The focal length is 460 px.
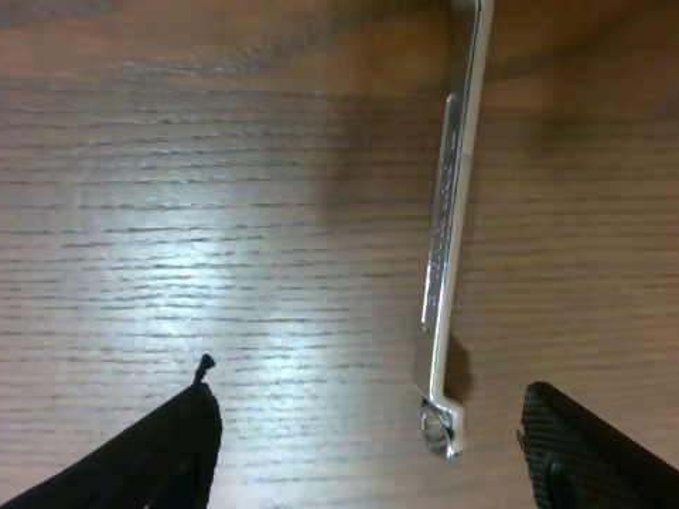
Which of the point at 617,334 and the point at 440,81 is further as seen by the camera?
the point at 617,334

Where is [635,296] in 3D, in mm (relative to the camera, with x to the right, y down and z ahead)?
(95, 13, 141)

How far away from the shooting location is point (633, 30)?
109 millimetres

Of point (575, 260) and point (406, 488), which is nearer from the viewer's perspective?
point (575, 260)

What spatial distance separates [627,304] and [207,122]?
139 mm

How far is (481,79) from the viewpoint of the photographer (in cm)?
11.6

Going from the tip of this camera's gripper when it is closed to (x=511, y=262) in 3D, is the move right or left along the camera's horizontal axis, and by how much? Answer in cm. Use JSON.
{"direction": "right", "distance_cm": 4.7}

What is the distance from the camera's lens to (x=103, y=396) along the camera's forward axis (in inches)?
6.59

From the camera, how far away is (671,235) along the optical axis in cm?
13.2

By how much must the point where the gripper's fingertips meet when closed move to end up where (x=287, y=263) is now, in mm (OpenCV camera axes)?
(-21, -32, 47)

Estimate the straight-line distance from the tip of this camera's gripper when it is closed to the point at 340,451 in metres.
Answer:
0.090

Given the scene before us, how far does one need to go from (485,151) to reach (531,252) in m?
0.035

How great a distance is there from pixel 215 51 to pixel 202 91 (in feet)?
0.035

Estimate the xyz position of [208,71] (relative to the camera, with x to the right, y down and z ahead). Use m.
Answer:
(-0.033, -0.047, 0.119)

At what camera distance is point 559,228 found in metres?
0.132

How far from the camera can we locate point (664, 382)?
15.5 cm

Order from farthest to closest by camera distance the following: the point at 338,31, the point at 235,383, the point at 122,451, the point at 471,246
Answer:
the point at 235,383, the point at 471,246, the point at 338,31, the point at 122,451

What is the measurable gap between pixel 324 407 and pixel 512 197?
0.098 metres

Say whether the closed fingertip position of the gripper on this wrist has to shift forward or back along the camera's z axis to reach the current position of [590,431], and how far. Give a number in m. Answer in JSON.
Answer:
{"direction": "back", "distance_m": 0.027}

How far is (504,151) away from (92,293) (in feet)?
0.434

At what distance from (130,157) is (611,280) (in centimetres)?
14.8

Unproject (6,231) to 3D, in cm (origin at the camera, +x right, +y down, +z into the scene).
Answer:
(-9.9, -0.7, 14.1)

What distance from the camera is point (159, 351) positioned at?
0.158 meters

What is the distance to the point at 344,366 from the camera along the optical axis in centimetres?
15.8

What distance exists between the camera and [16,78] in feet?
0.401

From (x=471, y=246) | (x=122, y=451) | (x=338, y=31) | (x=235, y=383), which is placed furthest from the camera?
(x=235, y=383)
